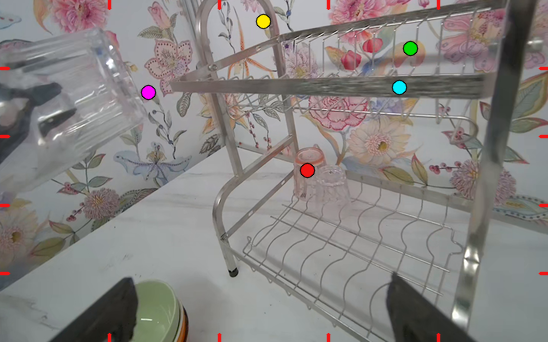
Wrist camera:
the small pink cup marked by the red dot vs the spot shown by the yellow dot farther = The spot shown by the yellow dot
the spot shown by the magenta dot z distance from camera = 722 millimeters
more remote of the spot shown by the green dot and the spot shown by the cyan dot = The spot shown by the green dot
